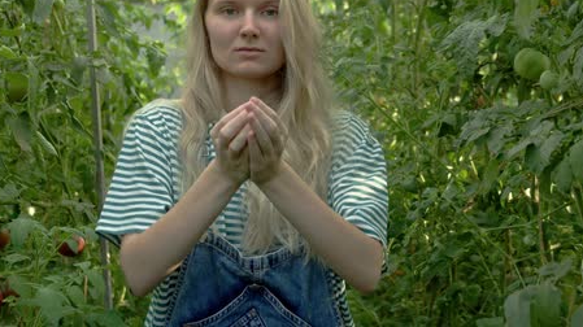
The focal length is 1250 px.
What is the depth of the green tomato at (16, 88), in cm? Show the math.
Endpoints: (17, 72), (17, 101)
True span ~ 5.1 cm
Span in the image = 101 - 72 = 29 px
Depth = focal length * true span / span in the image = 1250 * 5.1 / 29 = 219.8 cm
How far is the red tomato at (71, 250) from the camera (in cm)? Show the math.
Endpoints: (57, 251), (85, 241)
True span ~ 5.2 cm
Span in the image = sqrt((85 - 57)**2 + (251 - 241)**2) = 30 px
Depth = focal length * true span / span in the image = 1250 * 5.2 / 30 = 216.7 cm
